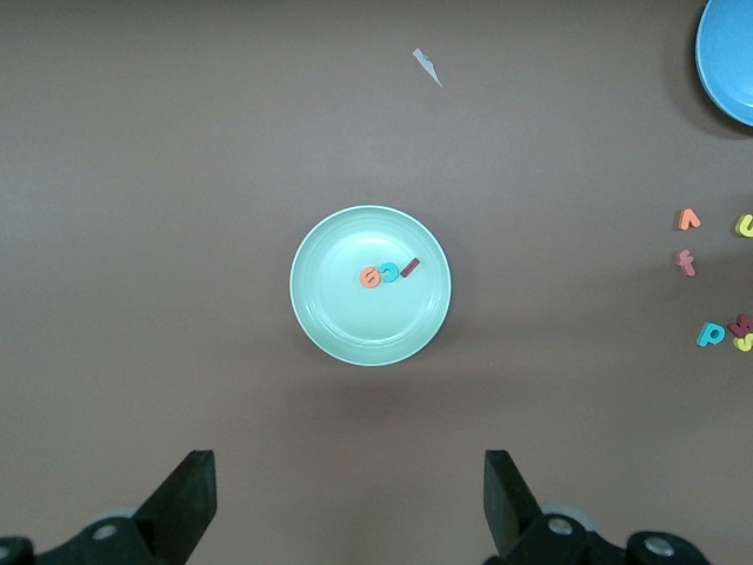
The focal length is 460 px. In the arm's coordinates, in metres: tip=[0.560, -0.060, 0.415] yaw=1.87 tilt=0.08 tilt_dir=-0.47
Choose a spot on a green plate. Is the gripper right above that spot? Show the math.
Green plate: at (374, 326)
Spot straight below the gripper: (391, 288)
Error right in the image ≈ -0.021 m
Error up in the image ≈ -0.049 m
Image right, in the arm's axes = (cos(yaw), sin(yaw)) = (cos(1.87), sin(1.87)) = (-0.295, 0.956)
Image up, in the arm's axes = (-sin(yaw), cos(yaw)) = (-0.956, -0.295)
Move = error right * image right + error up * image up = -0.021 * (-0.295, 0.956) + (-0.049) * (-0.956, -0.295) = (0.053, -0.006) m
Goal = tip + move = (0.560, -0.060) + (0.053, -0.006) = (0.613, -0.066) m
Distance to move = sqrt(0.053^2 + (-0.006)^2) = 0.053 m
Lined up (within 0.02 m)? 0.053 >= 0.02, so no
